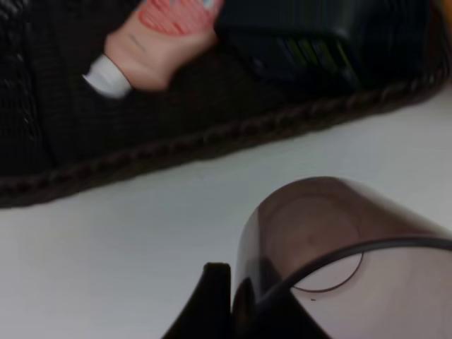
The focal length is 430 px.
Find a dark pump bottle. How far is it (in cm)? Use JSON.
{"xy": [333, 46], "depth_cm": 23.0}
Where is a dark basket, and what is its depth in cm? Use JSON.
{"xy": [69, 141], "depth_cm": 30.3}
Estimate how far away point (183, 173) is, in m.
0.317
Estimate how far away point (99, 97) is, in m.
0.310
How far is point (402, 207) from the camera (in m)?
0.308
